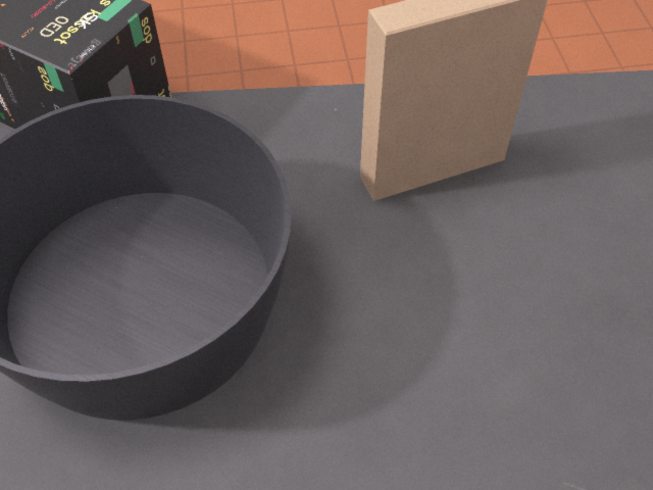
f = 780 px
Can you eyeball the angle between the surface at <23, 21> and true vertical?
Roughly 90 deg.
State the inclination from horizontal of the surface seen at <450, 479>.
Roughly 0 deg.
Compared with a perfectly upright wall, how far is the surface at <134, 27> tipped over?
Roughly 1 deg.
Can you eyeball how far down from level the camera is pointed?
Roughly 54 deg.
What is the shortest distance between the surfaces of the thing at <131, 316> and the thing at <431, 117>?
Roughly 0.05 m.
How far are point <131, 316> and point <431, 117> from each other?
Roughly 0.15 m.
